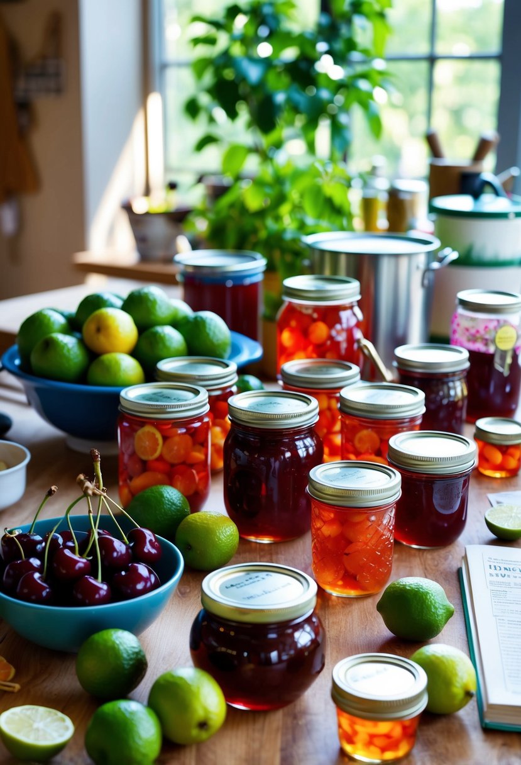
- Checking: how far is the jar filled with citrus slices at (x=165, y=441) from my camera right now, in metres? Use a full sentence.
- The distance between the lens and the jar filled with citrus slices at (x=165, y=441) is 1.162 metres.
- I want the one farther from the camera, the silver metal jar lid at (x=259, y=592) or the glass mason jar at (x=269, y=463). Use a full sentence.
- Between the silver metal jar lid at (x=259, y=592) and the glass mason jar at (x=269, y=463), the more distant from the lens is the glass mason jar.
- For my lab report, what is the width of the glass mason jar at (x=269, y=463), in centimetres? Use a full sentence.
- The real width of the glass mason jar at (x=269, y=463) is roughly 8.2 centimetres.
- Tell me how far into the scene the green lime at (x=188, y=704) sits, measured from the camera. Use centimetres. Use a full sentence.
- Measured from the camera, the green lime at (x=188, y=704) is 85.9 centimetres away.
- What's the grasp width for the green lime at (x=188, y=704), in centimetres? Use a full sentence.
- The green lime at (x=188, y=704) measures 5.1 centimetres across.
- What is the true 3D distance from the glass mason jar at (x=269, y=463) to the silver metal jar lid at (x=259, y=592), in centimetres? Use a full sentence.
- Measured in 3D, the distance from the glass mason jar at (x=269, y=463) to the silver metal jar lid at (x=259, y=592) is 22.7 centimetres.
